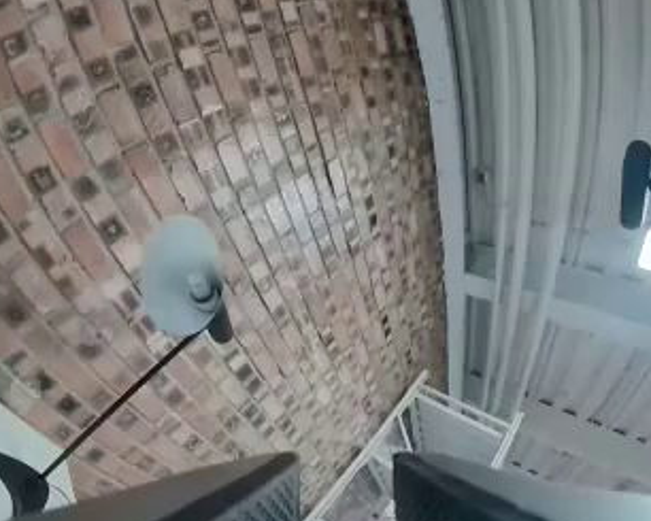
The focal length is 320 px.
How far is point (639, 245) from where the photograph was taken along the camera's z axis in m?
1.416

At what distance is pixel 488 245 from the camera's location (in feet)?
7.361

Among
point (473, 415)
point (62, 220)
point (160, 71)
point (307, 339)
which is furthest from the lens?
point (473, 415)

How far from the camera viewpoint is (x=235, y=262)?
84.3 cm

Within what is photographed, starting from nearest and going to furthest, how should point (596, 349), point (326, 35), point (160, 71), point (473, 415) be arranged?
point (160, 71)
point (326, 35)
point (473, 415)
point (596, 349)

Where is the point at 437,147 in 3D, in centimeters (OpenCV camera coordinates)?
(51.9, -53.9, 143.6)

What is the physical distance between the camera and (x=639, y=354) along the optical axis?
1691 millimetres

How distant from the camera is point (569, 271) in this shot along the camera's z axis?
70.48 inches

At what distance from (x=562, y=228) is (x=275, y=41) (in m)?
1.487

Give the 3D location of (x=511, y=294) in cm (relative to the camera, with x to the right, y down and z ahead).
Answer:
(115.0, 19.9, 180.1)

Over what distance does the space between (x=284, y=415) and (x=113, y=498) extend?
3.818 ft

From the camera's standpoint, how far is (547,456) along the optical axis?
9.669ft

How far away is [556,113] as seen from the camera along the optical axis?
4.688 feet

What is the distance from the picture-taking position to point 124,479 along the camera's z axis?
0.690 meters

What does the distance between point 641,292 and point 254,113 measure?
2.269 metres

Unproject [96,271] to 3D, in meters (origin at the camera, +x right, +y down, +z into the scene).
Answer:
(-0.477, 0.016, 0.601)

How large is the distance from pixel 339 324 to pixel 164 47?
1015 millimetres

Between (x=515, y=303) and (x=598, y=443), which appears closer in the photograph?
(x=515, y=303)

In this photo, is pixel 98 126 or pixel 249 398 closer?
pixel 98 126

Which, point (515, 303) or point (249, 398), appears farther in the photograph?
point (515, 303)

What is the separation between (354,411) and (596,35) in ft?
7.194

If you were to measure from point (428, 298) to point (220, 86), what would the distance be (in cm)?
146.3

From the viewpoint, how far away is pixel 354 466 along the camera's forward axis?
147.3cm
